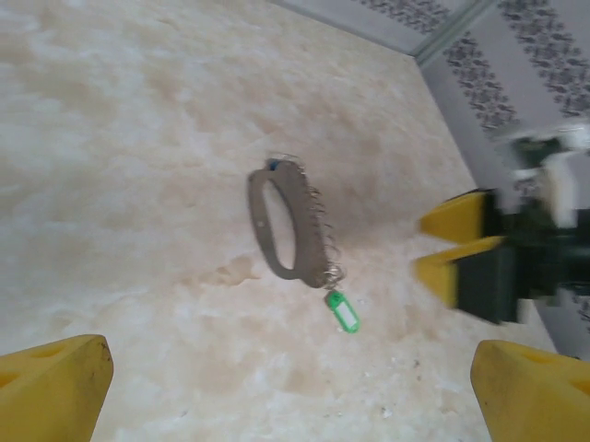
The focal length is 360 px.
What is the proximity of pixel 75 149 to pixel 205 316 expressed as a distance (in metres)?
0.18

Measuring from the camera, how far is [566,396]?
65mm

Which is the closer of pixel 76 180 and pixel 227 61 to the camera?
pixel 76 180

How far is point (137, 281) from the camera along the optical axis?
0.29 meters

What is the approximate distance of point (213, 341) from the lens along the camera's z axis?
307mm

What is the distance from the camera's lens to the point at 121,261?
0.29m

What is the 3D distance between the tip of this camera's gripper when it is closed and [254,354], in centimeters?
24.5

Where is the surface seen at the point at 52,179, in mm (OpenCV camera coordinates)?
(-189, -36, 286)

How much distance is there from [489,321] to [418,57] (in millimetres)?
801

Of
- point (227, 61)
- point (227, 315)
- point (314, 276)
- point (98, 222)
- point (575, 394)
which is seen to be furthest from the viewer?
point (227, 61)

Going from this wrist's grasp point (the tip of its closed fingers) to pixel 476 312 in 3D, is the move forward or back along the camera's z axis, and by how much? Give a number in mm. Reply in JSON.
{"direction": "forward", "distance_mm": 158}

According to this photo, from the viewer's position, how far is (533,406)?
0.238 ft

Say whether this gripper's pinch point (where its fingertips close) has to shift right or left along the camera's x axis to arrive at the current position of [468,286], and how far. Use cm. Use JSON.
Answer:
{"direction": "right", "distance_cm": 12.3}

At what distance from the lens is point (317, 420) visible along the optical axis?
1.083ft

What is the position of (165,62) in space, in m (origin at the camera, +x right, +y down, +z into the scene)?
(-0.138, -0.181, 0.403)

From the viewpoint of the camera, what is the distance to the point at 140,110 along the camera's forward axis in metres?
0.36

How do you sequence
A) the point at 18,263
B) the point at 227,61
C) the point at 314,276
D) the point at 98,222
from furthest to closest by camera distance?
1. the point at 227,61
2. the point at 314,276
3. the point at 98,222
4. the point at 18,263

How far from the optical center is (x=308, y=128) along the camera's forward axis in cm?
49.9

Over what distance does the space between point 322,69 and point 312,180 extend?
0.23m

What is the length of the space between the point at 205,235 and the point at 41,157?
14.7cm

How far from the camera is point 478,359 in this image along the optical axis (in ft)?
0.30

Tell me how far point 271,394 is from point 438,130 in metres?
0.64

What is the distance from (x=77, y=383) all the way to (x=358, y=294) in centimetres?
36.9

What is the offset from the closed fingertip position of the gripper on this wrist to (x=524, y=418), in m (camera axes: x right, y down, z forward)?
(0.049, 0.007, -0.018)

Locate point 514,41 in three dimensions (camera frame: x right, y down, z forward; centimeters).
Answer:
(46.3, -37.3, 73.4)

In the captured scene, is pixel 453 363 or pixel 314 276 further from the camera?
pixel 453 363
